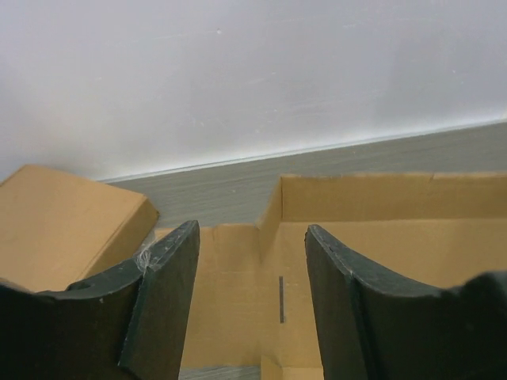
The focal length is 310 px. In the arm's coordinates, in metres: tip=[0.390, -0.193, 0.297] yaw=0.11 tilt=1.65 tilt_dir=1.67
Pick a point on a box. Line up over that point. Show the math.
Box: pixel (433, 227)
Spot straight below the gripper: (261, 371)
Gap right in the picture: about 0.161 m
Gap up in the picture: about 0.079 m
Picture right, in the arm's axes = (cos(yaw), sin(yaw)) = (cos(0.11), sin(0.11)) = (0.994, 0.110)
Picture up, in the arm's axes = (-sin(yaw), cos(yaw)) = (-0.110, 0.994)
Move = gap right * picture right + gap up * picture up = 0.161 * (0.994, 0.110) + 0.079 * (-0.110, 0.994) = (0.151, 0.096) m
Target = tip + move = (0.390, -0.193) + (0.151, 0.096) = (0.541, -0.097) m
Distance to move = sqrt(0.151^2 + 0.096^2) = 0.179 m
Lined up to begin with (within 0.02 m)? 0.179 >= 0.02, so no
